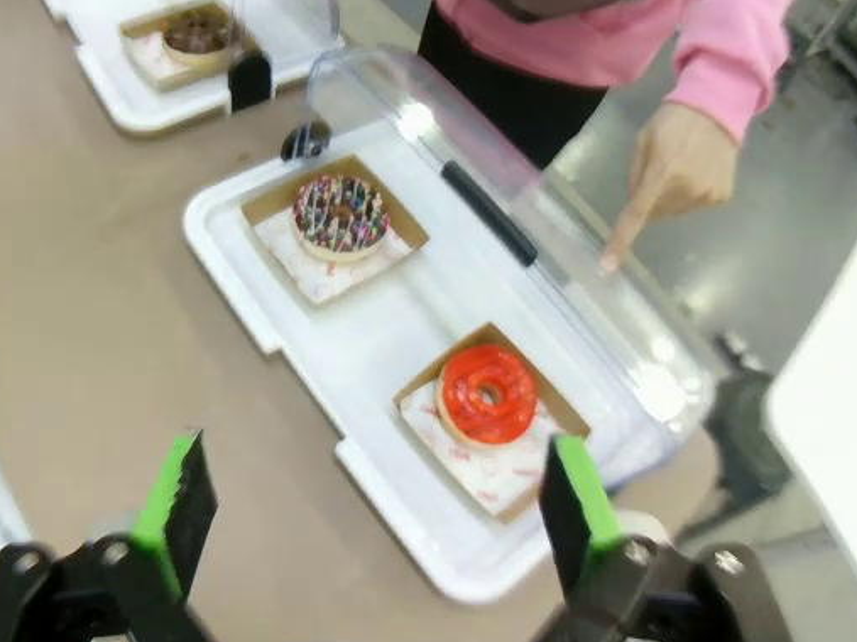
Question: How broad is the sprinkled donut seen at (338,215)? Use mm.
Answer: 92 millimetres.

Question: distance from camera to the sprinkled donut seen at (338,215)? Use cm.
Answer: 58.5 centimetres.

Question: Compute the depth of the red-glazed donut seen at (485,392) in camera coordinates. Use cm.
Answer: 53.6 centimetres.

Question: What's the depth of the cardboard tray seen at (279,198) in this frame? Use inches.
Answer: 23.7 inches.

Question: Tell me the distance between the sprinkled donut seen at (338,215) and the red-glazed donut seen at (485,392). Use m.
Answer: 0.216 metres.

